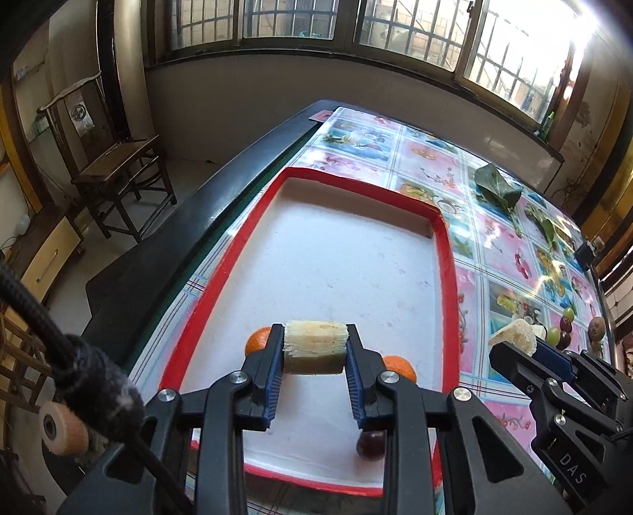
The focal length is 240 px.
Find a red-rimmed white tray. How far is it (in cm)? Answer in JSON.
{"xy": [445, 237], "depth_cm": 24.3}
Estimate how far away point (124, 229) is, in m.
1.127
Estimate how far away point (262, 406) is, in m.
0.069
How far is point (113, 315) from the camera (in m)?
0.172
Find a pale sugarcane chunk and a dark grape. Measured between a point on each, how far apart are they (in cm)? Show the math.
Pale sugarcane chunk: at (315, 348), depth ≈ 10.2 cm
Dark grape: at (370, 445), depth ≈ 12.4 cm
Offset across the image ≈ 8.7 cm
Depth offset = 12.4 - 10.2 = 2.2 cm
Distance = √(offset across the image² + depth offset²) = √(8.7² + 2.2²) = 9.0 cm
